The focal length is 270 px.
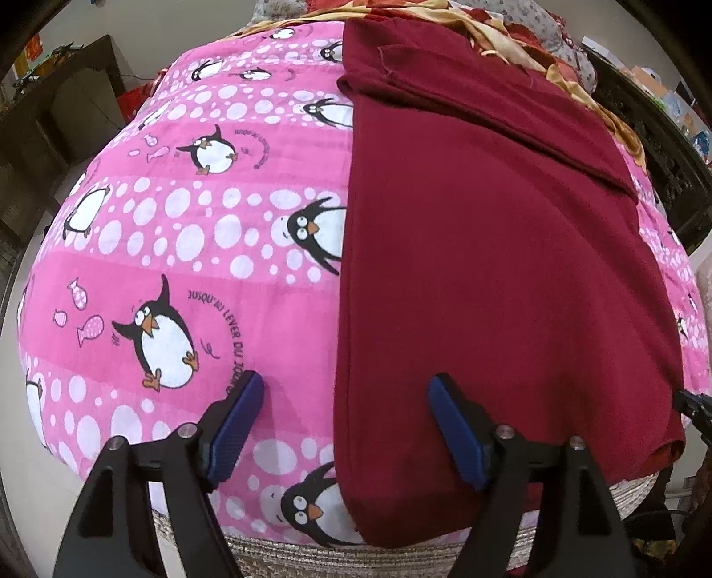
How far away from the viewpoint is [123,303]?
0.374ft

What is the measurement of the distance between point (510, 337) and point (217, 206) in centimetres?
18.6

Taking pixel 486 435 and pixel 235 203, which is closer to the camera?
pixel 486 435

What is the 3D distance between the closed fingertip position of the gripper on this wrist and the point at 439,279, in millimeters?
69

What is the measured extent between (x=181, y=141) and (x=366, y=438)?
0.238 meters

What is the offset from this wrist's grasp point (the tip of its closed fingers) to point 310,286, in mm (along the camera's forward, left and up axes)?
(7, 17, 44)

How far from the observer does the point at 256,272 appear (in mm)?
137

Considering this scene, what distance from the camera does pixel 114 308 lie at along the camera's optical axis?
0.111 metres

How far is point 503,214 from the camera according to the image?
0.158 meters

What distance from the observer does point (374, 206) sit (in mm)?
149

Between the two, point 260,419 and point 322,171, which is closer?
point 260,419

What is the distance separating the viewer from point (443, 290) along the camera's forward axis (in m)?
0.133

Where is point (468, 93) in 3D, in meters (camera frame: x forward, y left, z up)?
(0.193, -0.127, 0.214)

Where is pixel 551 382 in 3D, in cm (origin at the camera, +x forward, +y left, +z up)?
(11.7, -11.8, -4.5)

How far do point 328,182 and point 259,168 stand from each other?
0.160 ft

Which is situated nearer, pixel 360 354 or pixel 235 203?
pixel 360 354

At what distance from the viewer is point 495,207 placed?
0.159m

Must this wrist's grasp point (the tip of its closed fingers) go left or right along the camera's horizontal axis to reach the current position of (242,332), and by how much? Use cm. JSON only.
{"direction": "left", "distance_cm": 4.9}

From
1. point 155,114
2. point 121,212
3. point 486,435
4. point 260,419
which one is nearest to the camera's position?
point 486,435

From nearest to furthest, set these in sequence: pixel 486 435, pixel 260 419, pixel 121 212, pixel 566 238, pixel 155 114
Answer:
pixel 486 435 < pixel 260 419 < pixel 121 212 < pixel 566 238 < pixel 155 114

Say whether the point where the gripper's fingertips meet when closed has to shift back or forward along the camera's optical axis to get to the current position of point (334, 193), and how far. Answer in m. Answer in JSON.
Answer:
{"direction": "forward", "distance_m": 0.030}

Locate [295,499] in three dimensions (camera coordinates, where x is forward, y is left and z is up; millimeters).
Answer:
(96, 21, -86)

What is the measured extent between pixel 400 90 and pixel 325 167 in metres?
0.121

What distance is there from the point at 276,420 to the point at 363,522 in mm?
61

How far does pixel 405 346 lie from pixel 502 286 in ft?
0.234

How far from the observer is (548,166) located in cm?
18.6

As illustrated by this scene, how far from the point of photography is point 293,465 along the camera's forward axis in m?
0.103
